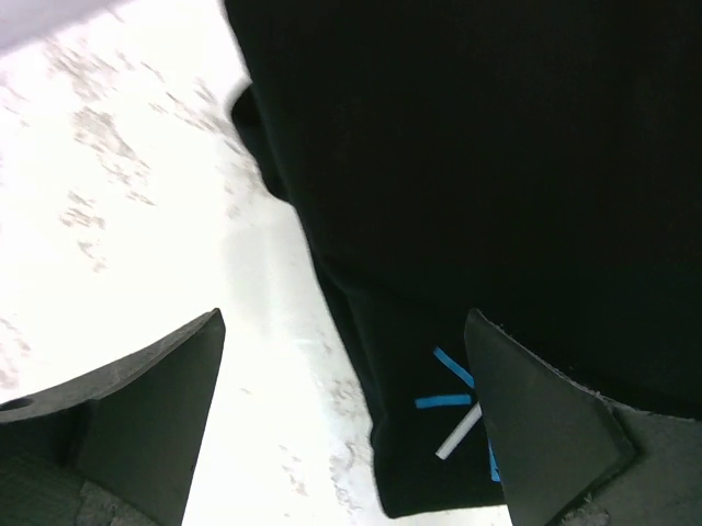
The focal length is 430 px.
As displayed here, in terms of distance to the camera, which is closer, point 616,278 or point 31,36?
point 616,278

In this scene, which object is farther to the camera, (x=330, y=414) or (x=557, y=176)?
(x=330, y=414)

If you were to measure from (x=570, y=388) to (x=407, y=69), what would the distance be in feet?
0.416

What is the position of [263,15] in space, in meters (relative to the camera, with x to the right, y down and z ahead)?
(-0.032, -0.094, 0.162)

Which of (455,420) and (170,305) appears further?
(170,305)

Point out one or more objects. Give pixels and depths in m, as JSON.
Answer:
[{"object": "black shirt", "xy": [494, 164], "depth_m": 0.160}]

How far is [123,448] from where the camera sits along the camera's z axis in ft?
0.273

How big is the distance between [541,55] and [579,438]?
0.138m

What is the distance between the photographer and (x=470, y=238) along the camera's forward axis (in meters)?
0.162

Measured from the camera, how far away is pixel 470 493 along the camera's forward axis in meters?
0.163

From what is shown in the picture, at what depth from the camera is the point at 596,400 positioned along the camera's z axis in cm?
7.3

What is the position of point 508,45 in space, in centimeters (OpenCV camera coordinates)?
(5.9, -8.1, 15.8)

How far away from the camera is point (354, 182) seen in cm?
16.3

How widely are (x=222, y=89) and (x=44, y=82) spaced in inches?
4.41

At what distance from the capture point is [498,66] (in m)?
0.158

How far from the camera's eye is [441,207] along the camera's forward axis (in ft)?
0.531

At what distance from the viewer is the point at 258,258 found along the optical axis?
0.705 ft

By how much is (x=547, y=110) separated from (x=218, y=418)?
0.207 m
